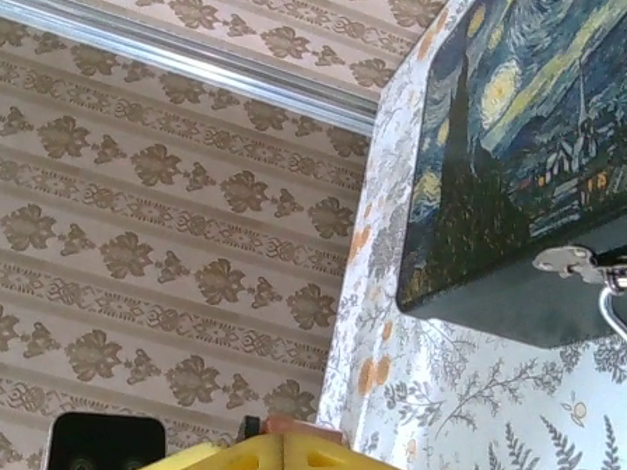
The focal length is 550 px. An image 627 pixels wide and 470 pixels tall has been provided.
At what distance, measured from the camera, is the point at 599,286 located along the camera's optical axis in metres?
0.21

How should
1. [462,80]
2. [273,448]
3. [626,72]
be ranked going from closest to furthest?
[273,448]
[626,72]
[462,80]

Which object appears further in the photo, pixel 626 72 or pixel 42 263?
pixel 42 263

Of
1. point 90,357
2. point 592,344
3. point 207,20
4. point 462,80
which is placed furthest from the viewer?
point 207,20

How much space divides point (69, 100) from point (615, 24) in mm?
758

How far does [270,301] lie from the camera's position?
77.7 cm

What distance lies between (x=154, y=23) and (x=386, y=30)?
0.34 m

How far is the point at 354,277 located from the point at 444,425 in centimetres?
31.7

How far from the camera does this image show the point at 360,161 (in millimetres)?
883

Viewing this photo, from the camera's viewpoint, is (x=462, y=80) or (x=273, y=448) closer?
(x=273, y=448)

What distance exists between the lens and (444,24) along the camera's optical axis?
638 millimetres

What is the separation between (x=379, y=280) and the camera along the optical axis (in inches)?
23.47

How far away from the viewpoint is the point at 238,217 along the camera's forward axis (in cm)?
80.1

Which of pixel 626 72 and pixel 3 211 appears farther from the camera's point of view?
pixel 3 211

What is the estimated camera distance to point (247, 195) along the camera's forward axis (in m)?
0.81

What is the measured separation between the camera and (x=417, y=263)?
0.29m

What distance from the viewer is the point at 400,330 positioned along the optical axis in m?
0.50

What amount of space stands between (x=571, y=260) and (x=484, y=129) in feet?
0.30

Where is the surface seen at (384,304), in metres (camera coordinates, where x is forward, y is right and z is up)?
(0.562, 0.071, -0.071)

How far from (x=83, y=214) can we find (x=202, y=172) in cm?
18.0

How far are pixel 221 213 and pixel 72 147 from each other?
0.23 m

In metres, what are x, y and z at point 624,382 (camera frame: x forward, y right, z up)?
(0.248, 0.138, -0.066)

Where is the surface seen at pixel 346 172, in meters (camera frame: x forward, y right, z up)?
(0.871, 0.050, 0.097)
